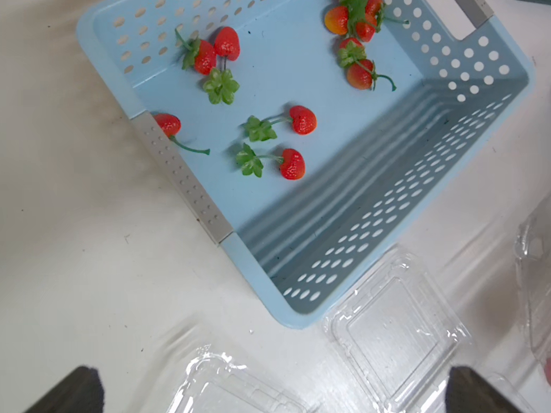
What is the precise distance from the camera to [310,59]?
0.326m

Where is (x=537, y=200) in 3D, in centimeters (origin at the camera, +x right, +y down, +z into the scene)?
(27.9, -0.7, 37.7)

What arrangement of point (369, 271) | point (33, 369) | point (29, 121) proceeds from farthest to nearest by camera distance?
1. point (369, 271)
2. point (29, 121)
3. point (33, 369)

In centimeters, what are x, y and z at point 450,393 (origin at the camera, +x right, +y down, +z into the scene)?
(4.6, 4.6, 9.7)

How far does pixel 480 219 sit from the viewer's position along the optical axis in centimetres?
35.0

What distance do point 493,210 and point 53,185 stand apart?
39.4cm

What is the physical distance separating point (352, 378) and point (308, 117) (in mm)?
201

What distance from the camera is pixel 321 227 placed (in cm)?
29.9

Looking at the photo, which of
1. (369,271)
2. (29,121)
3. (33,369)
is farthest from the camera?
(369,271)

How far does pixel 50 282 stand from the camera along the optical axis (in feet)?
0.781

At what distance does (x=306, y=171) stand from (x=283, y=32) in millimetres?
128

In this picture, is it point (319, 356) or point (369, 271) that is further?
point (369, 271)

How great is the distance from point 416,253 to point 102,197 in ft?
0.869

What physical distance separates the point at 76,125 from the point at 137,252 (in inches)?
3.95

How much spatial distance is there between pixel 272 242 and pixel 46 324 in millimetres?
161

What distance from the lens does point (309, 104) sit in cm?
31.6

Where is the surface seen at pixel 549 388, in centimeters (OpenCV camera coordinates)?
(25.3, 15.6, 33.7)

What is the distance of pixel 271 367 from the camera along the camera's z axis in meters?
0.268

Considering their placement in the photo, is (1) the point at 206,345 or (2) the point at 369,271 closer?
(1) the point at 206,345

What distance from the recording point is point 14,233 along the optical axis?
237 mm

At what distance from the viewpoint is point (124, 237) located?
25.6 cm

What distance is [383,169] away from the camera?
0.326 m

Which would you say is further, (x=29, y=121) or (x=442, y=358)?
(x=442, y=358)
